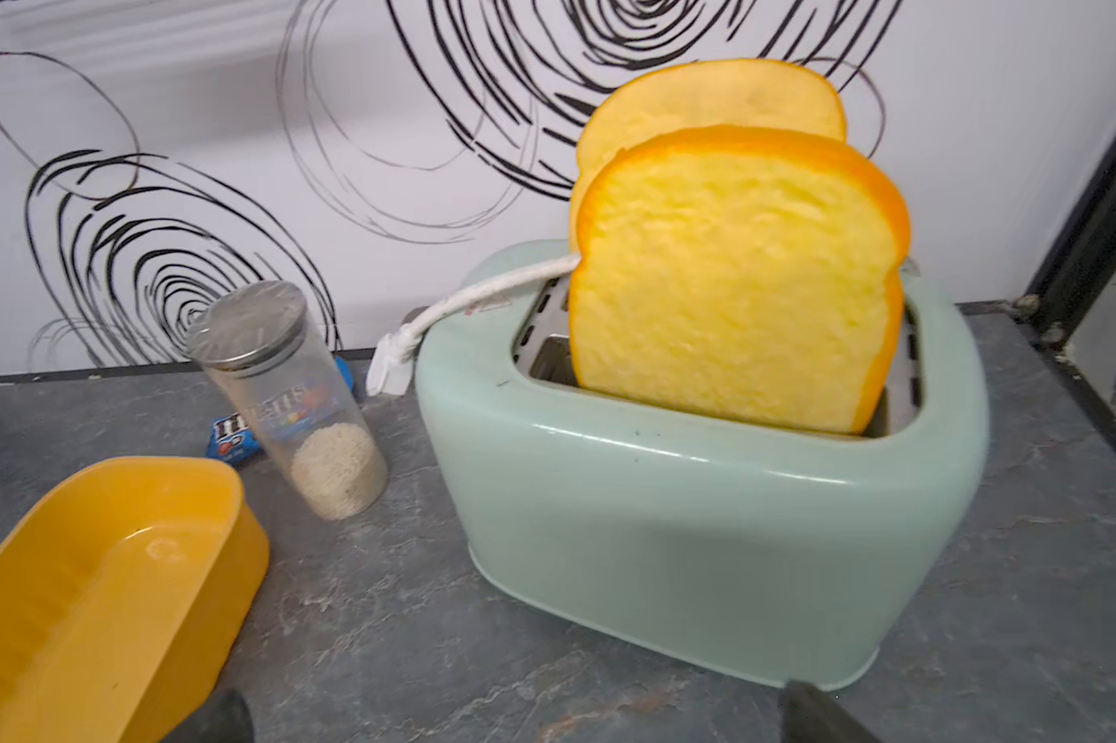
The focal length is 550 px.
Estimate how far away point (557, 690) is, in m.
0.30
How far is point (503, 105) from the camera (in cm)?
40.0
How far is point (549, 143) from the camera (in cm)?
41.4
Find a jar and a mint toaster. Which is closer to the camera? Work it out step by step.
Jar: pixel (301, 414), depth: about 33.0 cm
Mint toaster: pixel (680, 540), depth: about 21.5 cm
Depths: 21.5 < 33.0
Closer: mint toaster
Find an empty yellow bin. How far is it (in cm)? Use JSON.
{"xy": [4, 632], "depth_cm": 34.6}
